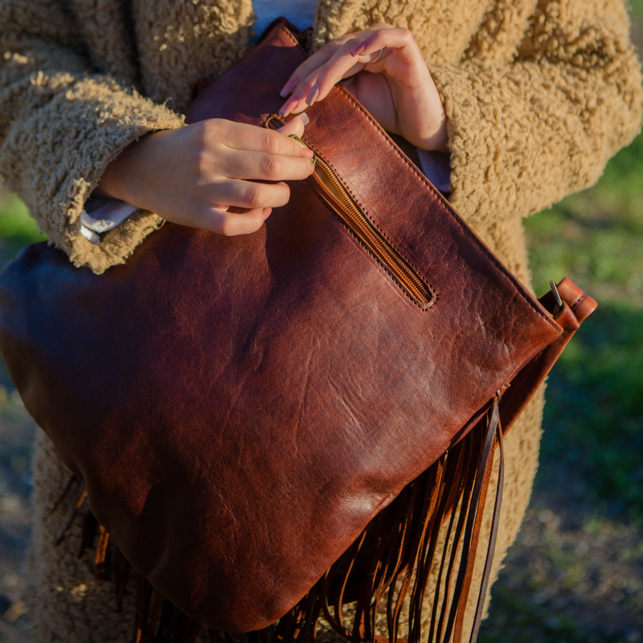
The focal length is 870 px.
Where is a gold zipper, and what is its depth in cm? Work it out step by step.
Location: (365, 228)
Opposite edges: (290, 134), (428, 304)
Span in pixels = √((428 - 290)² + (304 - 134)²) = 219 px
Physical span ≈ 14.8 cm
Depth = focal length × physical span / span in pixels = 870 × 14.8 / 219 = 58.8 cm
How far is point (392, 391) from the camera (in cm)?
57.7
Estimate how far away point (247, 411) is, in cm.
57.9
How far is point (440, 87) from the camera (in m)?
0.616
